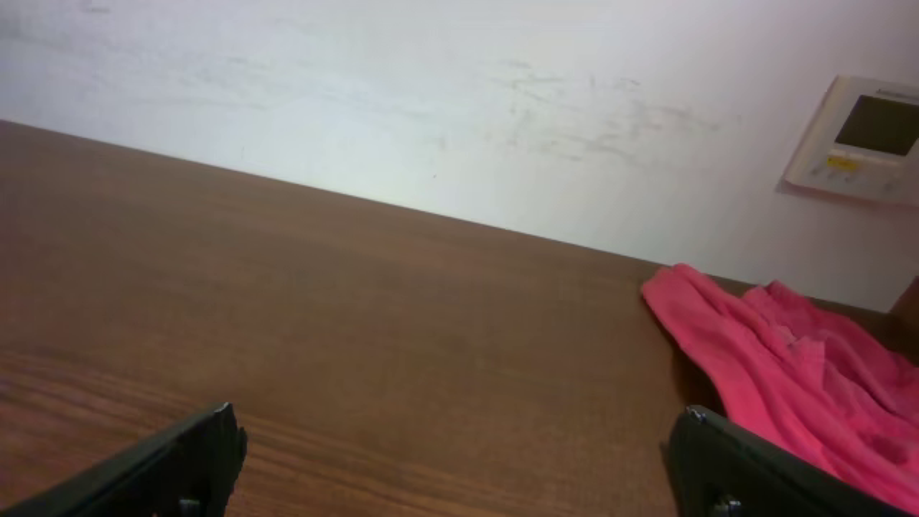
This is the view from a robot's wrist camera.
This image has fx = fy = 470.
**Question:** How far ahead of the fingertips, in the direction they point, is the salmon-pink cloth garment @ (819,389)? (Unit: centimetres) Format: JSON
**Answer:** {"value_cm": 22.4}

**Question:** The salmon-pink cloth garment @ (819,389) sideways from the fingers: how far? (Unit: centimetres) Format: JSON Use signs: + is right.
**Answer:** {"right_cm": 29.1}

